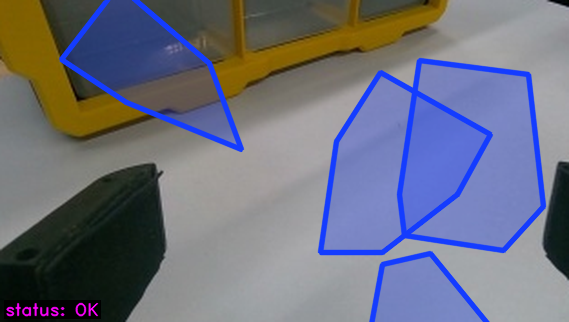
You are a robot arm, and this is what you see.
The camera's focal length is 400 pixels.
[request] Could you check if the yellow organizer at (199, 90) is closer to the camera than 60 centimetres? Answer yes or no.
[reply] yes
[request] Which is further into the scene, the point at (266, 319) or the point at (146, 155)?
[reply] the point at (146, 155)
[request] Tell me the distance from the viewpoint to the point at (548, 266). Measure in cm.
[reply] 20 centimetres
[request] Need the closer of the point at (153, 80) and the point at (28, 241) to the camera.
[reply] the point at (28, 241)
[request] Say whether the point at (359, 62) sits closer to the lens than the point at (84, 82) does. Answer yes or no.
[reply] no
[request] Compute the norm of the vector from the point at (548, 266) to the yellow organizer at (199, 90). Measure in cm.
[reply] 24 centimetres
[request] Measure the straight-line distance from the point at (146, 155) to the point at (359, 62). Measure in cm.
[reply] 21 centimetres
